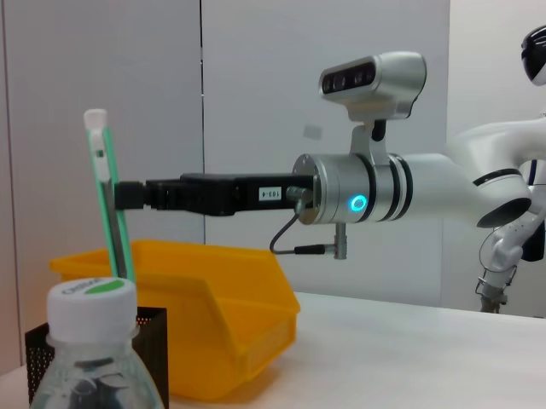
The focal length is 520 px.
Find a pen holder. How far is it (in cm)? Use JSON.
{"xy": [150, 340], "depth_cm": 37.1}
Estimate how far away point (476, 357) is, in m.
0.588
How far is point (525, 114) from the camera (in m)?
2.279
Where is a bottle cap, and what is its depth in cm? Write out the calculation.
Position in the image: (91, 310)
Edge pixels: (48, 310), (136, 310)
Apparent size = 136 - 48 = 88 px
Physical size ≈ 3.2 cm
Distance from the camera = focal length · physical size / apparent size = 520 · 3.2 / 88 = 18.9 cm
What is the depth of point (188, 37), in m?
0.866
